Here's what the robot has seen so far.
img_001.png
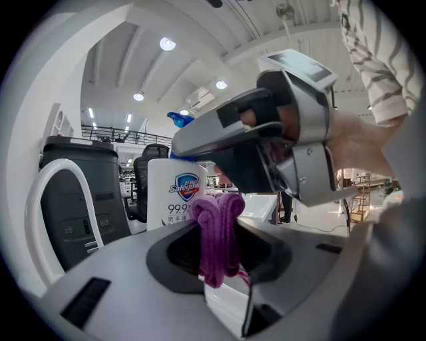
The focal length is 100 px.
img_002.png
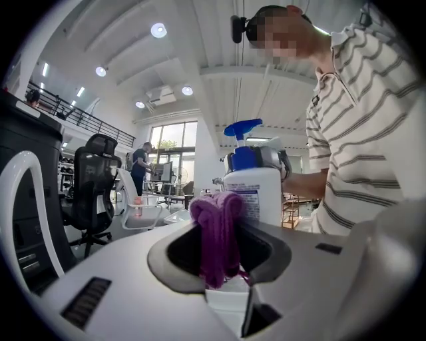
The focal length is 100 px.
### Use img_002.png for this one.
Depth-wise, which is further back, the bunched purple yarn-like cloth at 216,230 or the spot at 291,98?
The spot at 291,98.

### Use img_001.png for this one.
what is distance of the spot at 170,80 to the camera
~12.0 ft.

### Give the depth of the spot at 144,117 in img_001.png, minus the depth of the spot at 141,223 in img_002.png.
12.2 ft.

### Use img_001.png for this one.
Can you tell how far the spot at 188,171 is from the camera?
~0.4 ft.

